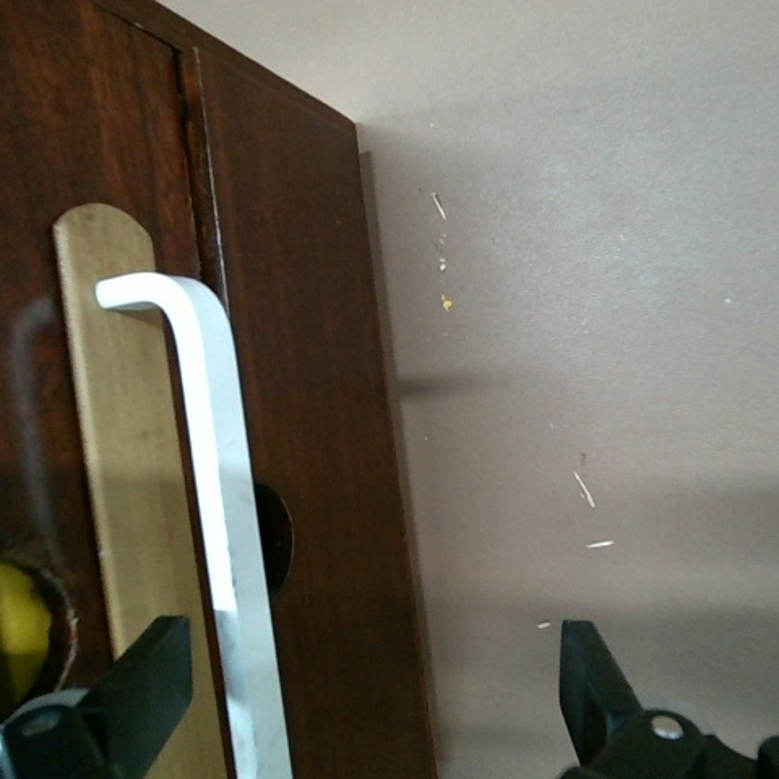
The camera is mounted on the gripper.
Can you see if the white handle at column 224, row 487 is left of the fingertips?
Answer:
Yes.
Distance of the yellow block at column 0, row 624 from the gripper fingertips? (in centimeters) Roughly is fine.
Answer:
9cm.
